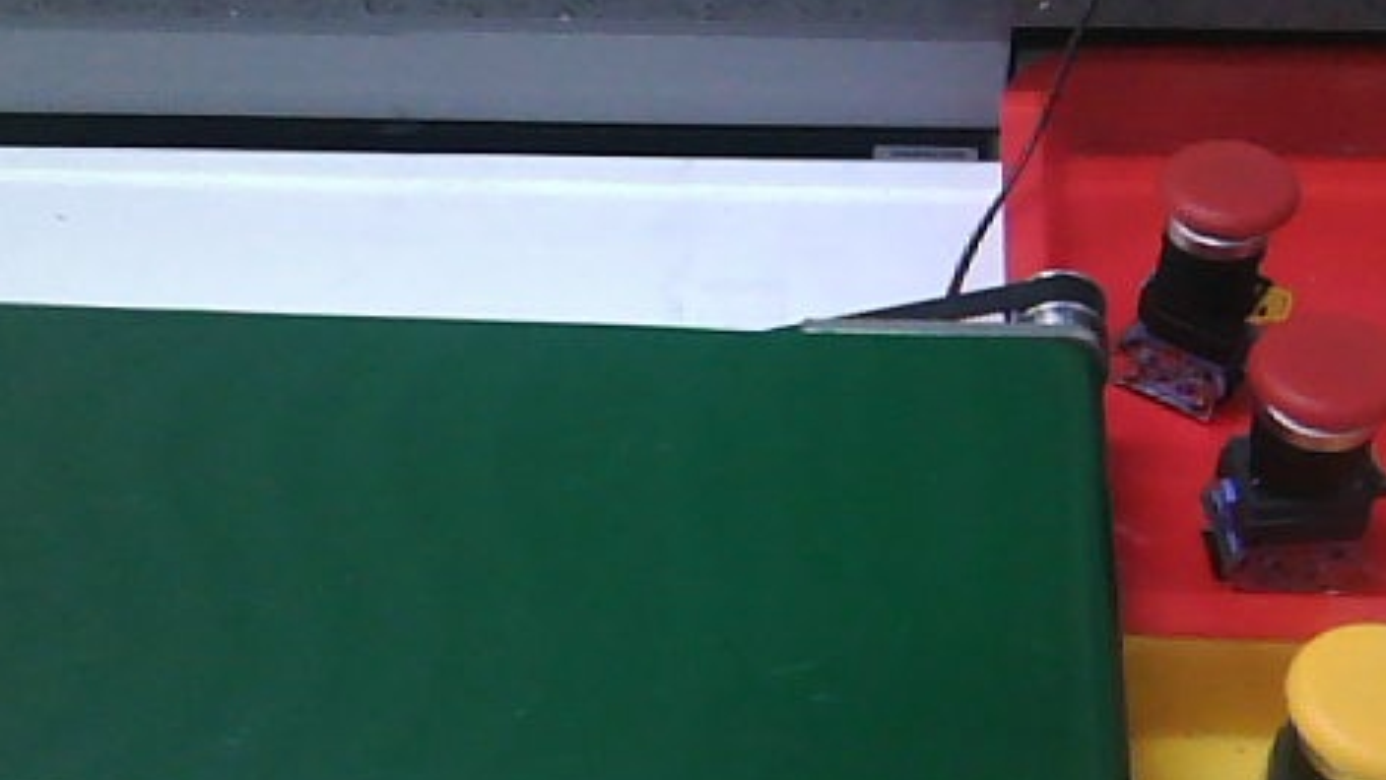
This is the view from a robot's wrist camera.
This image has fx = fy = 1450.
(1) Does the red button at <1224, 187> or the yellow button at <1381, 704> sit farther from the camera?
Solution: red button
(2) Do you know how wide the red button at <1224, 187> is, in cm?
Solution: 3.6
